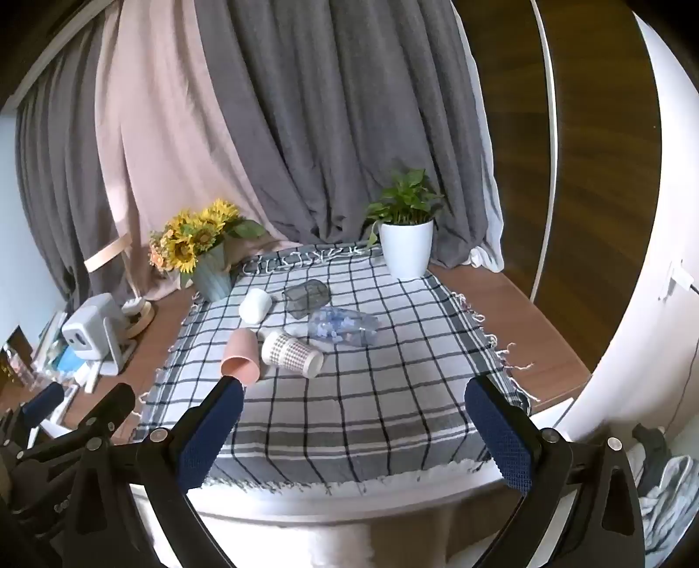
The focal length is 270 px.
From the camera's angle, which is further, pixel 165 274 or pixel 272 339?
pixel 165 274

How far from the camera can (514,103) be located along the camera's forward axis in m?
0.41

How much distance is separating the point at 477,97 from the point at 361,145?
35.8 cm

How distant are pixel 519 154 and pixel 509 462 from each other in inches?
25.91

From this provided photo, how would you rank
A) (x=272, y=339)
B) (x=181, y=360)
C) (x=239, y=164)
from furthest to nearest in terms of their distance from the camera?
(x=239, y=164) → (x=181, y=360) → (x=272, y=339)

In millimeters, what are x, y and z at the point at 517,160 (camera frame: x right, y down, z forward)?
(388, -330, 487)

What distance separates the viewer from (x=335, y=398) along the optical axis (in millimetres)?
418

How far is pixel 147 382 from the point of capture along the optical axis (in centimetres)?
47.2

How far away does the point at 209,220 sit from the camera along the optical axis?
60.7cm

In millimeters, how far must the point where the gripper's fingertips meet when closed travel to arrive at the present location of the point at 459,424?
306

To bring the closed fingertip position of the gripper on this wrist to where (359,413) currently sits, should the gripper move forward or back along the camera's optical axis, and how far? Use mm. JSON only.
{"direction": "forward", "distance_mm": 260}

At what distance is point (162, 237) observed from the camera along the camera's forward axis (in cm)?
54.9

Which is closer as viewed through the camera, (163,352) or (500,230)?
(163,352)

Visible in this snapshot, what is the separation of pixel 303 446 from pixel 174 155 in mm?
823

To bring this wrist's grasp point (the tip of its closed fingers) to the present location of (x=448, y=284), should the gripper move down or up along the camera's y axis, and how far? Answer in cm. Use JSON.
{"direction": "up", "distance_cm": 7.7}

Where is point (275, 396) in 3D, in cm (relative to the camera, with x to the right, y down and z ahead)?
(-13.7, 16.7, 43.3)

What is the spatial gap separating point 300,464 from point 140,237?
2.993ft

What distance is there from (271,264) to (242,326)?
0.28m

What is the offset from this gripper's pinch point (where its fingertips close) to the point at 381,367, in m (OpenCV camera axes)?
(0.048, 0.082, 0.334)

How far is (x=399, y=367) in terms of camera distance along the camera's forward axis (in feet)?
1.50

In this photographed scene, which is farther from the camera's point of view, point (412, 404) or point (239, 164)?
point (239, 164)

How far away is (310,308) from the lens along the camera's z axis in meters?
0.64

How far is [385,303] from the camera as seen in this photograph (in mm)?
618

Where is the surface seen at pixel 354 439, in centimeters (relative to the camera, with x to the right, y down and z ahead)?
(0.1, 20.1, 35.3)

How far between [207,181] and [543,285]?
93.9 centimetres

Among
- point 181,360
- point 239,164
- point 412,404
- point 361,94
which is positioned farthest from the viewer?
point 239,164

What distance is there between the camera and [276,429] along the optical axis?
37.7 centimetres
